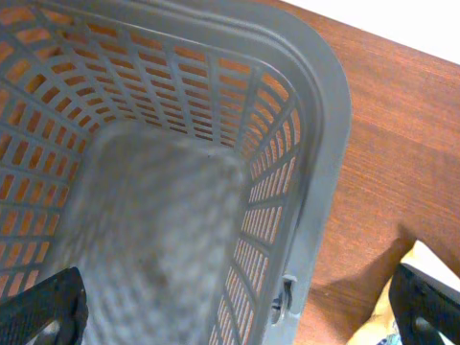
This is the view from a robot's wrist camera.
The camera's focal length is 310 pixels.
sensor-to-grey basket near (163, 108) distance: 359 millimeters
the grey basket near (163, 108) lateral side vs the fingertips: left
